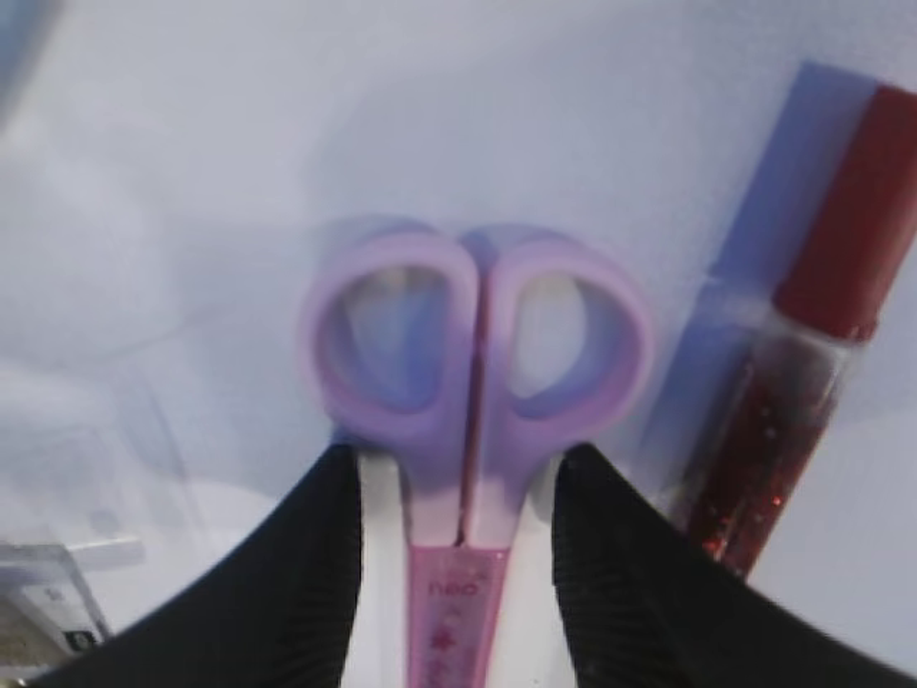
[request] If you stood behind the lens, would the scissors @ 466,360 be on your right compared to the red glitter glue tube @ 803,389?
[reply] no
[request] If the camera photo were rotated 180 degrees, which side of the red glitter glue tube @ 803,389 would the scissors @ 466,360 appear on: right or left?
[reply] right
